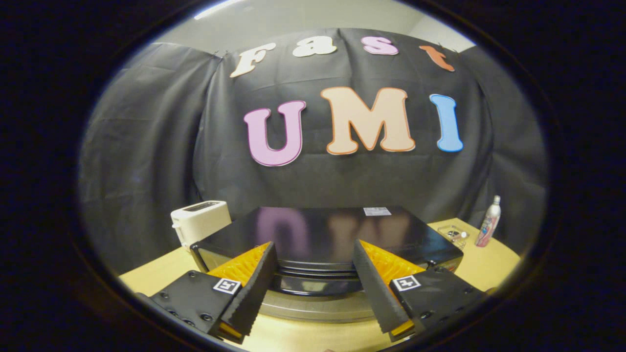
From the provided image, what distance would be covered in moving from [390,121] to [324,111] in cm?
26.0

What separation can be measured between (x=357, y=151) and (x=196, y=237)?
2.114ft

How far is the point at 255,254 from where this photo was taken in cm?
11.7

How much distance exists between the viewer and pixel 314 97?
22.44 inches

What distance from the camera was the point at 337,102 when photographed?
548mm

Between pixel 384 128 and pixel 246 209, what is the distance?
0.72m

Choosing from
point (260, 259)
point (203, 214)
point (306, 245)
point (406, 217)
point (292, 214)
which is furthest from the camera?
point (203, 214)

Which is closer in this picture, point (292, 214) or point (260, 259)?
point (260, 259)

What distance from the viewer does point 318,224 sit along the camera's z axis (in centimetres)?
24.4

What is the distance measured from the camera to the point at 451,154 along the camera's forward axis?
0.49 metres

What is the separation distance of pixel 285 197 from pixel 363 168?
1.126ft

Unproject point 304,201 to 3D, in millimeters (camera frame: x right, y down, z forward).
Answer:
(-50, 87, 647)

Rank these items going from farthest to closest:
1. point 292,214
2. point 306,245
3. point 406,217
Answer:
point 292,214
point 406,217
point 306,245

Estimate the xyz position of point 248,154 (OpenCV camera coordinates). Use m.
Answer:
(-0.307, -0.146, 0.668)

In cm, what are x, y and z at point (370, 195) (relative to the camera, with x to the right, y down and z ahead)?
(20.9, 5.9, 59.2)

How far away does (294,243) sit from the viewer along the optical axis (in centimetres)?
18.4

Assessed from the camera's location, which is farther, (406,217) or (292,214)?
(292,214)

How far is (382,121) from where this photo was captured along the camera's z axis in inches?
20.94

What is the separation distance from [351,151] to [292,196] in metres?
0.32

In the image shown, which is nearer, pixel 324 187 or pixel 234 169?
pixel 324 187

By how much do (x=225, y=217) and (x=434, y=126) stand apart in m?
0.93

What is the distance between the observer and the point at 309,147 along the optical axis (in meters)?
0.61

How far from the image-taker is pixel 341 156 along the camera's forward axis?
1.929 feet
